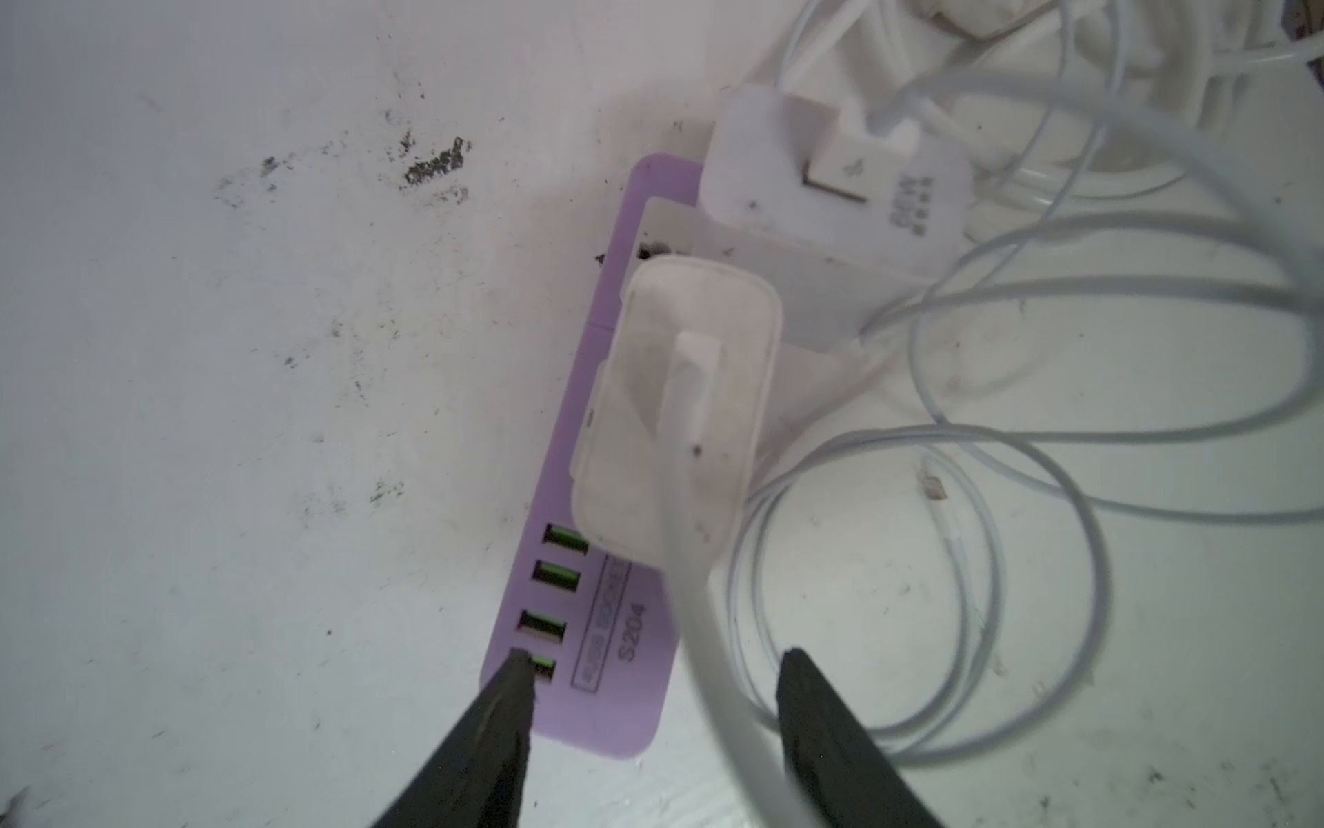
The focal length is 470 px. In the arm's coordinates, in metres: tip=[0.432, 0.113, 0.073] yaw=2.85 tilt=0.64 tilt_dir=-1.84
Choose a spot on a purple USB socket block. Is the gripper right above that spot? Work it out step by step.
Purple USB socket block: at (614, 653)
Where the gripper would land: (657, 626)
Error right in the picture ≈ -0.012 m
Error up in the picture ≈ -0.006 m
Picture right, in the arm's axes = (cos(yaw), sin(yaw)) = (cos(2.85), sin(2.85)) = (-0.958, 0.287)
Picture up, in the arm's axes = (-sin(yaw), cos(yaw)) = (-0.287, -0.958)
Move = error right × picture right + error up × picture up = -0.012 × (-0.958, 0.287) + (-0.006) × (-0.287, -0.958) = (0.013, 0.002) m
Target = tip + move = (0.432, 0.113) + (0.013, 0.002) = (0.445, 0.115) m
Distance to move = √(0.013² + 0.002²) = 0.013 m
Lined up (within 0.02 m)? 0.013 < 0.02, so yes
